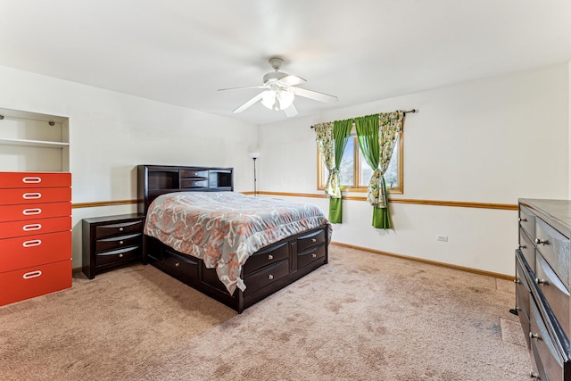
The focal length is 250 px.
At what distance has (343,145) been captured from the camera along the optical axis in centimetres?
443

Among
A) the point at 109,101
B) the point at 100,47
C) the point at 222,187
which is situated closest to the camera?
the point at 100,47

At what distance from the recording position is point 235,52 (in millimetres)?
2512

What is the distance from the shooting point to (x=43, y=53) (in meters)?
2.56

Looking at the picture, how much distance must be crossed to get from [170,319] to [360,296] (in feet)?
6.08

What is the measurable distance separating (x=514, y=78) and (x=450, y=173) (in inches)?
50.4

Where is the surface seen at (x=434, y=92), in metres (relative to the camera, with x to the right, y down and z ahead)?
(2.10, -1.38, 3.57)

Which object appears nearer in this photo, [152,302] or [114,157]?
[152,302]

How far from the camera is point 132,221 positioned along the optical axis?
3486 millimetres

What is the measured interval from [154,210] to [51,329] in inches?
66.9

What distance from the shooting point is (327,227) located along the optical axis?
362 centimetres

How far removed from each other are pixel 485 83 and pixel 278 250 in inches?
130

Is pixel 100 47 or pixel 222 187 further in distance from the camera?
pixel 222 187

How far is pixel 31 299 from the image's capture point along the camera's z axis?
2576 millimetres

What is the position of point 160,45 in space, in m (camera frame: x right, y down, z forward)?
(-1.18, -1.37, 2.39)

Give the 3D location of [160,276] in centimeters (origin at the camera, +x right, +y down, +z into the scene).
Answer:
(-159, 109, 322)

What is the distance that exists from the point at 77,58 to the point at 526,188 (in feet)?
17.1

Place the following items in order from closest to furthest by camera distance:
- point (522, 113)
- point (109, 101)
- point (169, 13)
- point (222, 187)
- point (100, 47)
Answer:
point (169, 13) < point (100, 47) < point (522, 113) < point (109, 101) < point (222, 187)

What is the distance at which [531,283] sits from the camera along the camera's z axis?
1593 mm

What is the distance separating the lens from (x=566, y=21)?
2025 mm

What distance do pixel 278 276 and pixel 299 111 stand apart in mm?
3068

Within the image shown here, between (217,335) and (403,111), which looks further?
(403,111)

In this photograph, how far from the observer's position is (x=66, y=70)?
2.96m
